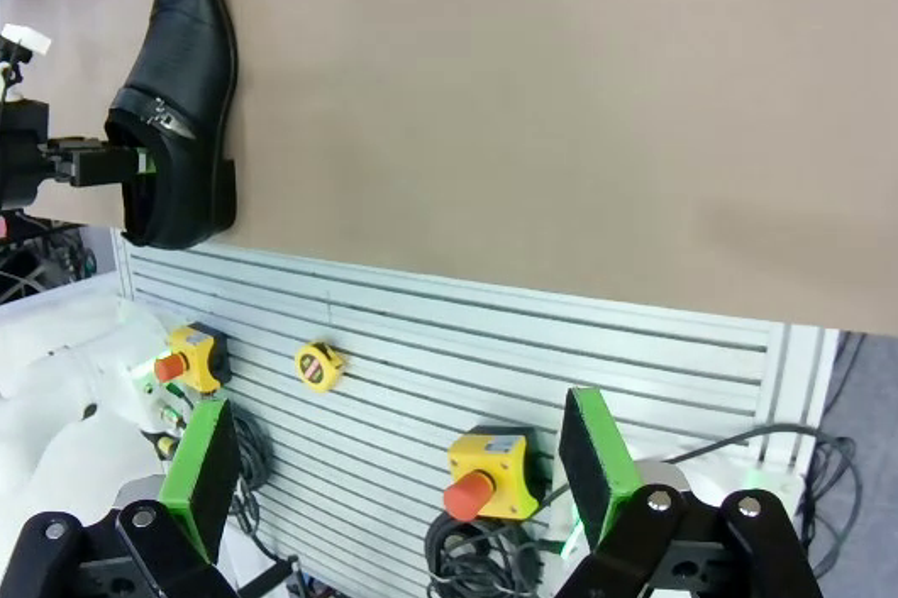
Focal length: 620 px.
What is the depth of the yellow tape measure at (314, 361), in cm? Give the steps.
Physical size ≈ 5.8 cm
Opposite edges: (301, 348), (335, 382)
Size in the image = √((335 - 301)² + (382 - 348)²) = 48 px
Distance = focal length × physical size / size in the image = 620 × 5.8 / 48 = 74.9 cm
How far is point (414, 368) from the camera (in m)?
0.663
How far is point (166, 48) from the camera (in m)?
0.497
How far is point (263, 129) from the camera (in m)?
0.520
